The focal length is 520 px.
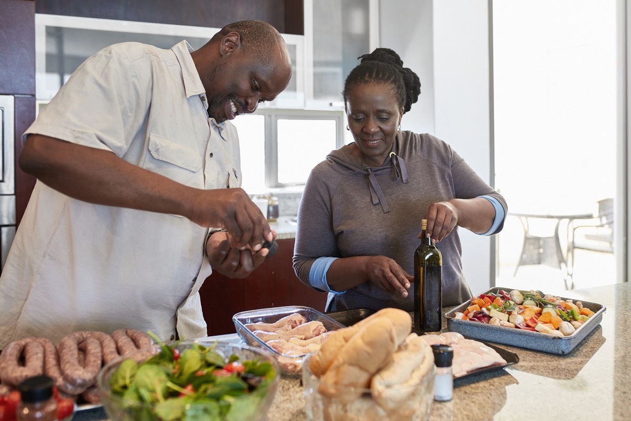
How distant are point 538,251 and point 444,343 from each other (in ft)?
9.15

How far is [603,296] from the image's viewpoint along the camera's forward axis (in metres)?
1.91

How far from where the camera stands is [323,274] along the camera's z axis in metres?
1.73

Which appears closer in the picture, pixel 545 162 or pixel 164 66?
pixel 164 66

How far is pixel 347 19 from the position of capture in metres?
3.45

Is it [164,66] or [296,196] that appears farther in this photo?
[296,196]

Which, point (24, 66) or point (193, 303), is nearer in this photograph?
point (193, 303)

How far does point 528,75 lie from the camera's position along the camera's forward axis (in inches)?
136

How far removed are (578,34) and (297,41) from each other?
2.00 m

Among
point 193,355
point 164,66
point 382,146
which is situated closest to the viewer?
point 193,355

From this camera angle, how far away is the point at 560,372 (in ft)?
3.80

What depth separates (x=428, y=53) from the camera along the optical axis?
3.08 metres

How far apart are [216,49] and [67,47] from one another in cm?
192

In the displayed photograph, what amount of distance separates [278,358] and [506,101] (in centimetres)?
283

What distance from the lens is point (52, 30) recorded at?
2.87 m

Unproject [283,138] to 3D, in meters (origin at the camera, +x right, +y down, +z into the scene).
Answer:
(-0.23, -0.51, 3.74)

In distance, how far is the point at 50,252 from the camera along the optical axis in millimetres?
1325

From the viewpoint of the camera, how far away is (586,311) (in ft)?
4.80

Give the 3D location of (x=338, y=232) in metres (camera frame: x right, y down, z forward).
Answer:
(0.08, 0.07, 1.79)

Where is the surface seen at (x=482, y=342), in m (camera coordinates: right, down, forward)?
(0.41, 0.33, 1.29)

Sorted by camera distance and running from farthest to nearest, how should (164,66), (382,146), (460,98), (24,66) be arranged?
(460,98) > (24,66) > (382,146) > (164,66)

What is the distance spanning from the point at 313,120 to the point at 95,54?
2.58 metres

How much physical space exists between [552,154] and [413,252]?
7.65ft
